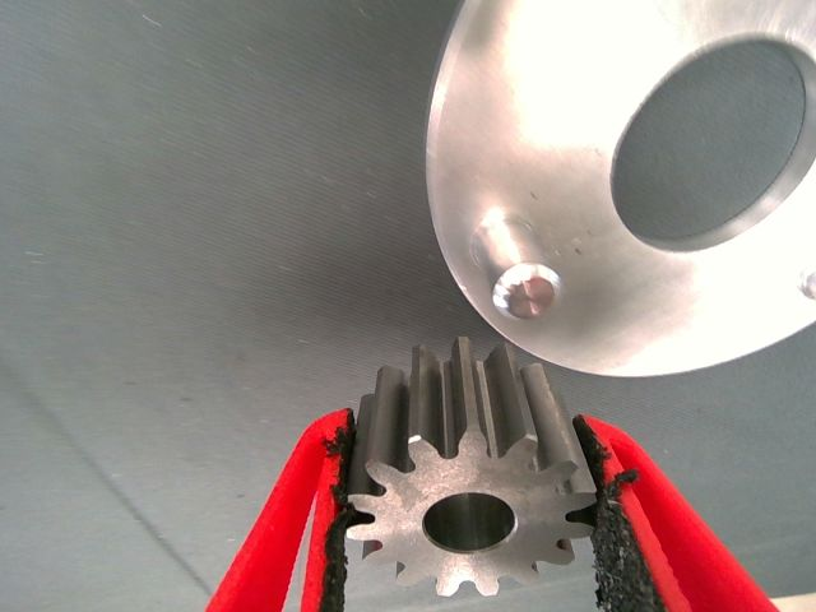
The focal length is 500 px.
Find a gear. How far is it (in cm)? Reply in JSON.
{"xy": [468, 474], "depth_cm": 7.6}
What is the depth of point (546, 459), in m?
0.076
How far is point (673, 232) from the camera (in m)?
0.132
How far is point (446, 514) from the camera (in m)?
0.088
